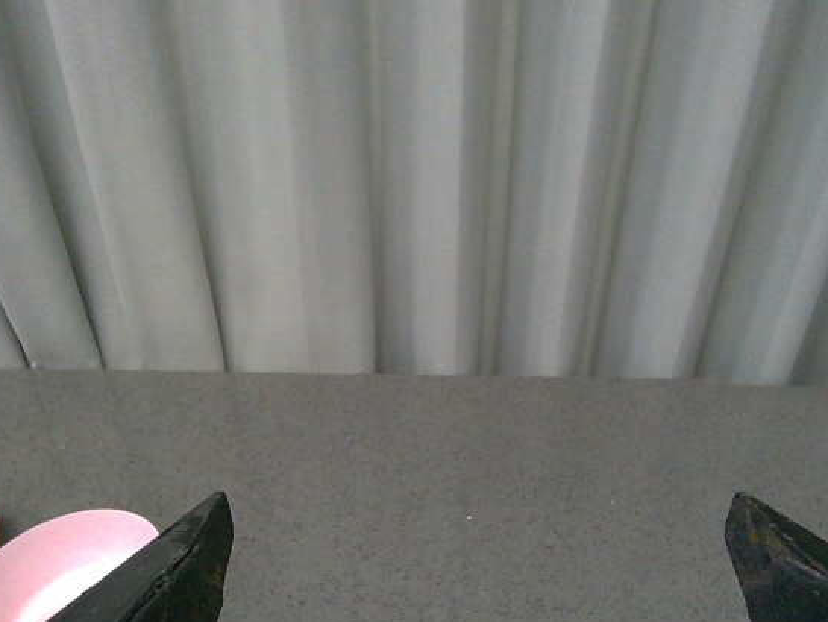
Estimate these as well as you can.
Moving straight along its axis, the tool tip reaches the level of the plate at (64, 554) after 23.1 cm.
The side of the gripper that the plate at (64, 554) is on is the left.
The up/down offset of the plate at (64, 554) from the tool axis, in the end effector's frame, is 26.1 cm down.
